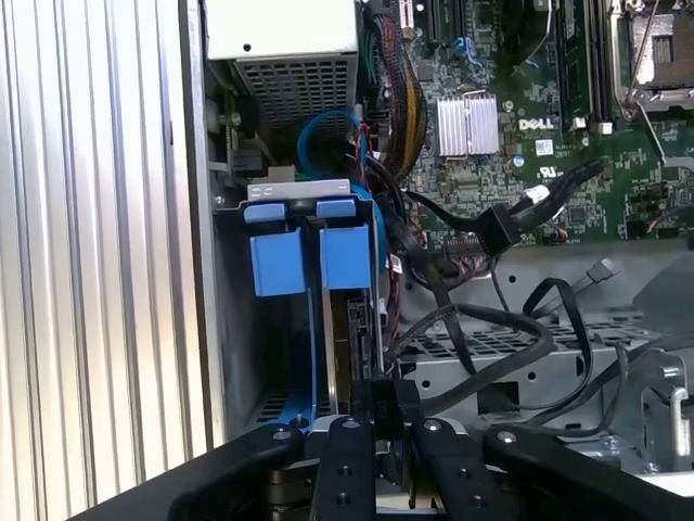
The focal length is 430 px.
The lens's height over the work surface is 0.34 m.
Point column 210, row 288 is 0.17 m above the work surface.
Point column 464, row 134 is 0.02 m above the work surface.
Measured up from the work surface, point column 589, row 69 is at 0.04 m.
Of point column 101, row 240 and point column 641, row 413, point column 641, row 413 is higher.
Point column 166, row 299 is 0.00 m above the work surface.
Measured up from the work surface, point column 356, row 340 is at 0.15 m.
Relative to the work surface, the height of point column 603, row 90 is 0.03 m.
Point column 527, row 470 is 0.24 m above the work surface.
